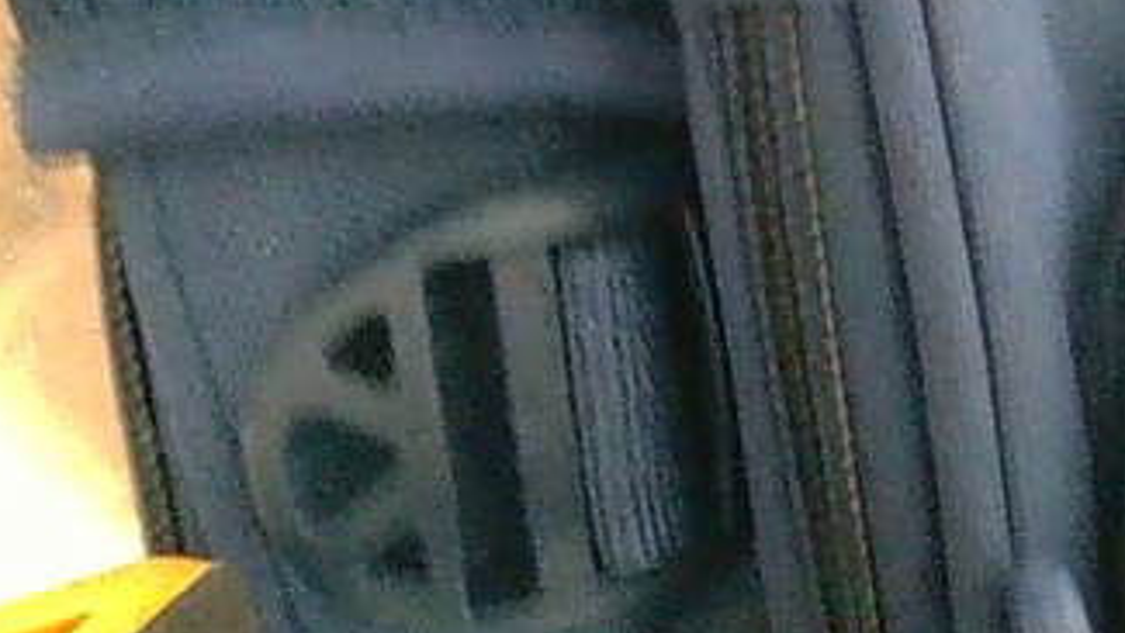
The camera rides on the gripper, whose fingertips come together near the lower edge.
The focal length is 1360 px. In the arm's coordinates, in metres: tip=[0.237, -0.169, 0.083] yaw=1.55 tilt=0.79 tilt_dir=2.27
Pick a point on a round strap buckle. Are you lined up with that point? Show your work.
Round strap buckle: at (437, 434)
Spot straight below the gripper: (760, 614)
Gap right in the image ≈ -0.018 m
Gap up in the image ≈ 0.013 m
Image right, in the arm's axes = (cos(yaw), sin(yaw)) = (cos(1.55), sin(1.55)) = (0.021, 1.000)
Image up, in the arm's axes = (-sin(yaw), cos(yaw)) = (-1.000, 0.021)
Move = gap right × image right + gap up × image up = -0.018 × (0.021, 1.000) + 0.013 × (-1.000, 0.021) = (-0.013, -0.018) m
Target = tip + move = (0.237, -0.169) + (-0.013, -0.018) = (0.224, -0.187) m
Length of the move = √((-0.013)² + (-0.018)²) = 0.022 m
Lined up (within 0.02 m)? 0.022 ≥ 0.02, so no
